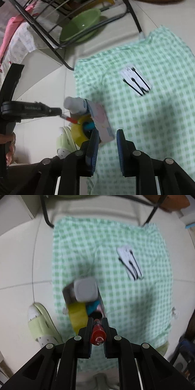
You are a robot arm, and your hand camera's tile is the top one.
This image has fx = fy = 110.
Between the yellow roll seen at <78, 130> and the box seen at <102, 119>, the one closer to the camera is the yellow roll.
Measured from the camera, the red pen seen at <71, 119> is 13.5 in away.
The picture puts the cloth seen at <170, 119> at a depth of 11.8 in.
The camera sees the surface at <63, 32> at a depth of 26.9 in.
